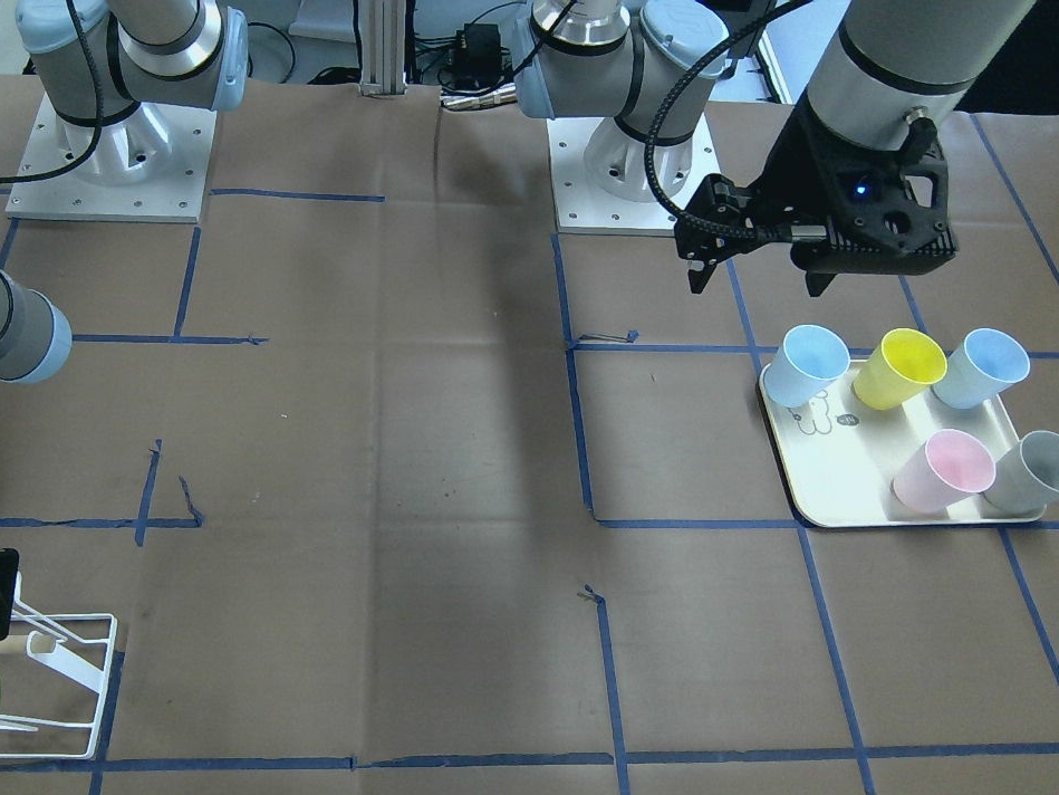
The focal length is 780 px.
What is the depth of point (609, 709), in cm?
77.0
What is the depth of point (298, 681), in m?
0.769
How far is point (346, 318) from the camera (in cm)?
99.0
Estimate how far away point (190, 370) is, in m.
0.938
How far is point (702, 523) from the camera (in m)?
0.873
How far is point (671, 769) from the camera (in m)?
0.744
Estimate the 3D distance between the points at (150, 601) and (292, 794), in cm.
24.1
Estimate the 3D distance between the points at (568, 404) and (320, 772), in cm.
48.6
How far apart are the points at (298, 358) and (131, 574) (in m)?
0.312
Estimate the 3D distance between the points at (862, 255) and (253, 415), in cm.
66.8
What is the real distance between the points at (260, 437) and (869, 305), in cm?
81.5
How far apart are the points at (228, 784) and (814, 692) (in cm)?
58.1
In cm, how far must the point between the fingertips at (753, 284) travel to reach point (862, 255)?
17.6
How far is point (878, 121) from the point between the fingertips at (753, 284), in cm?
19.2
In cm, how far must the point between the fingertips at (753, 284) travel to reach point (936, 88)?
21.8
